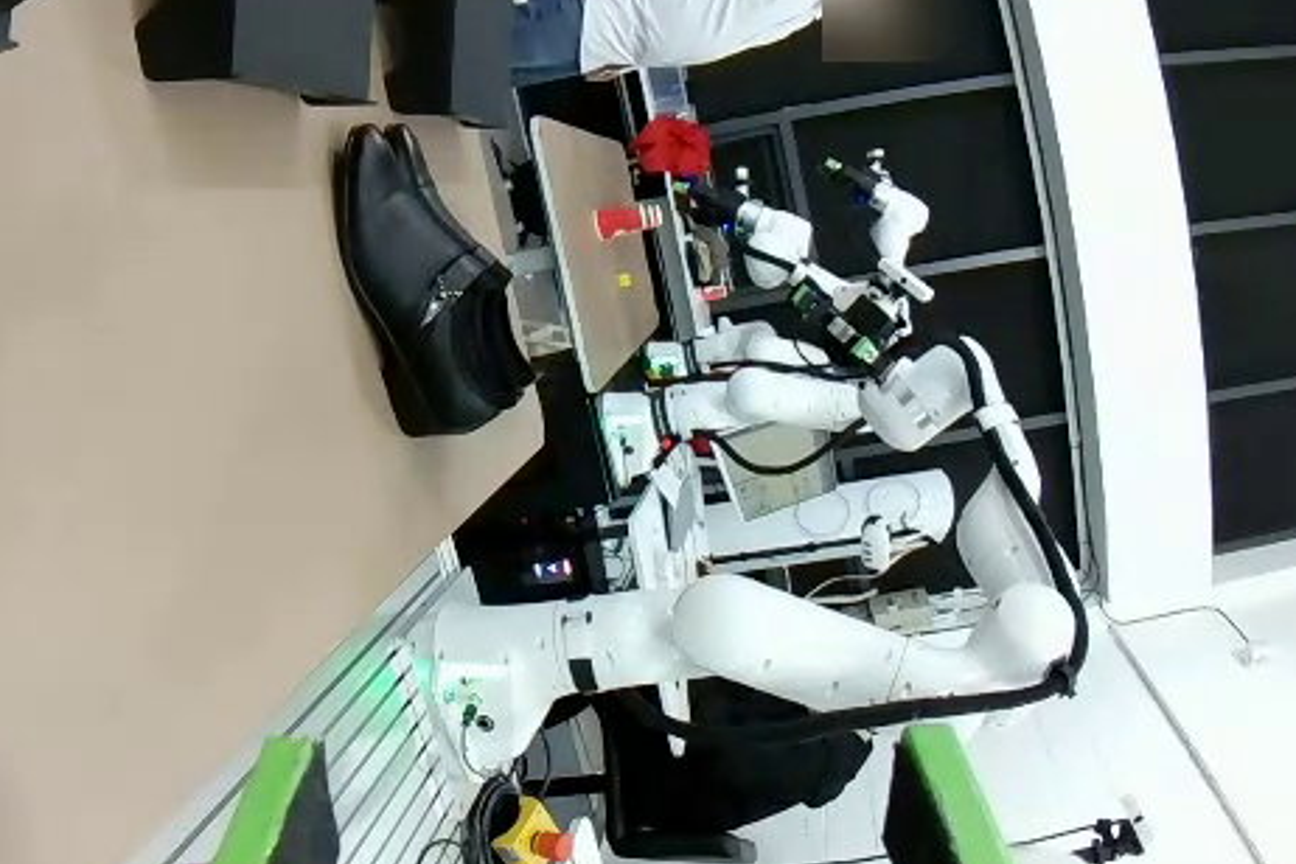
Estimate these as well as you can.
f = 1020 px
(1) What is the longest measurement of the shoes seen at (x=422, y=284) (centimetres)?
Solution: 26.5 centimetres
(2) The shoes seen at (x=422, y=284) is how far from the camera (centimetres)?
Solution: 80.1 centimetres
